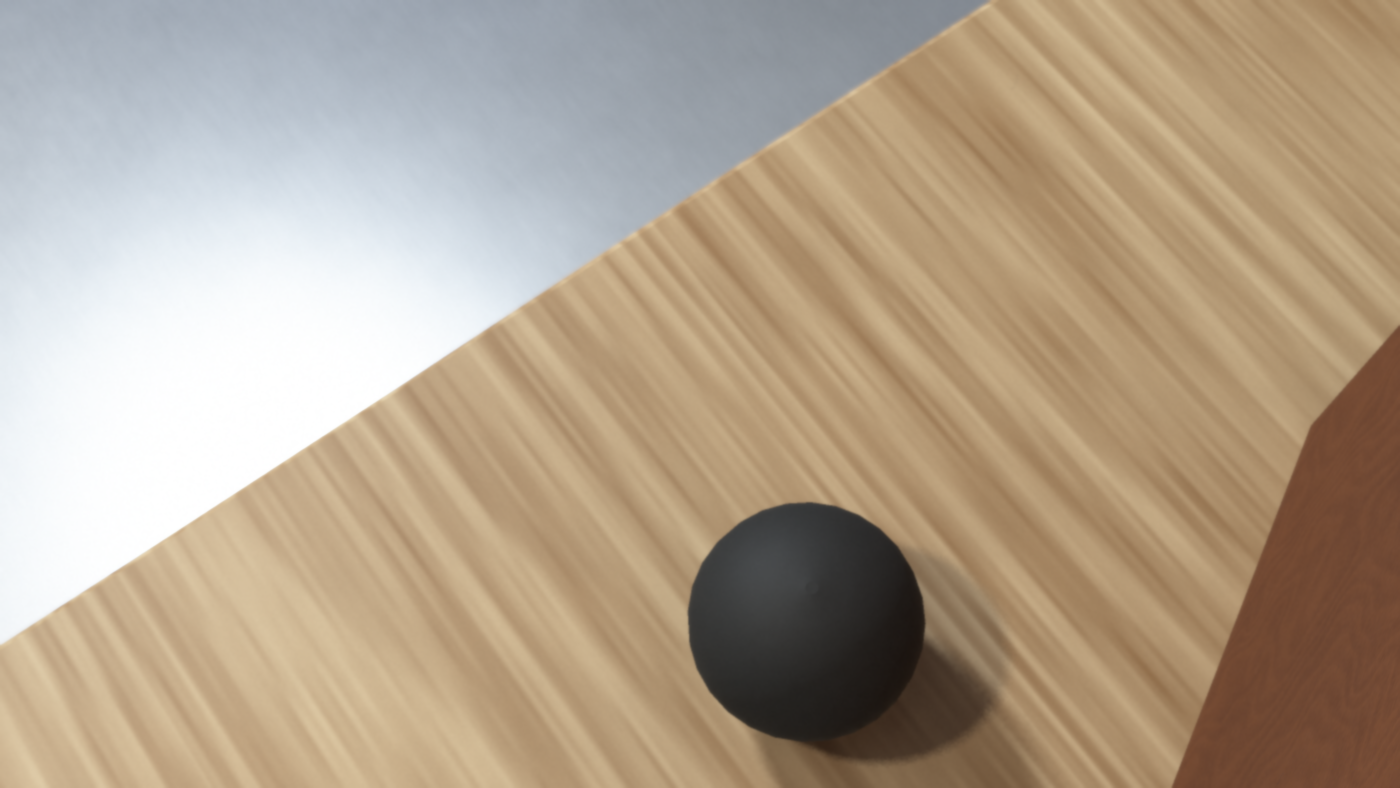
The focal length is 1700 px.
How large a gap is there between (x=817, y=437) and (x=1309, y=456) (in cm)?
9.5

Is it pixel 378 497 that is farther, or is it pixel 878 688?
pixel 378 497

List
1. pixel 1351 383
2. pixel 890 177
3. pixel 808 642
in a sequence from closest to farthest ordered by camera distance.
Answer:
pixel 808 642
pixel 1351 383
pixel 890 177

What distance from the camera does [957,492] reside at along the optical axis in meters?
0.34

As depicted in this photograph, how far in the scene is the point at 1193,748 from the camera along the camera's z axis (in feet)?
1.02

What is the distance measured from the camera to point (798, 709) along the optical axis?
0.29m

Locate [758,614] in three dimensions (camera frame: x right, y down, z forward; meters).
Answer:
(0.010, 0.037, 0.287)

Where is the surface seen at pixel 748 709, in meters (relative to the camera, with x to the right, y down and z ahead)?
(0.008, 0.055, 0.294)

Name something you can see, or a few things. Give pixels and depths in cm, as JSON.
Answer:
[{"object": "ball", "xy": [806, 622], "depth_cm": 28.5}]

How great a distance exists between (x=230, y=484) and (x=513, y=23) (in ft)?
1.29

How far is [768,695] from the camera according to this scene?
0.948 feet

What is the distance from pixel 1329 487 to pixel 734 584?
105 mm

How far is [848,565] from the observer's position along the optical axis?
0.950 ft

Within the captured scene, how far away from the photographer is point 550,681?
0.32 m

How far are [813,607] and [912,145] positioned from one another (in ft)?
0.41

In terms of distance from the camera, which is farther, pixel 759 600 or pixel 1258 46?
pixel 1258 46

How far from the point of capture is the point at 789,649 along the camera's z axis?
0.28 meters

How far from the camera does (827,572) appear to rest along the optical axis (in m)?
0.29
